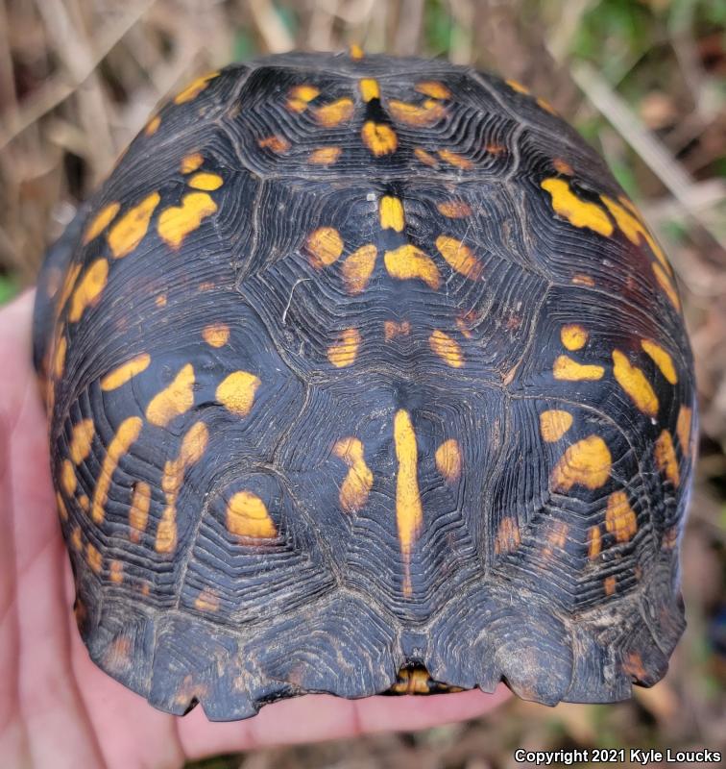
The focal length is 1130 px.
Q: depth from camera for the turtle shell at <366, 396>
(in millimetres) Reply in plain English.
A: Seen from the camera, the turtle shell at <366, 396> lies at a depth of 178 mm.
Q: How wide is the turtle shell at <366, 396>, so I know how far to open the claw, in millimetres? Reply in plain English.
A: The turtle shell at <366, 396> is roughly 116 mm across.
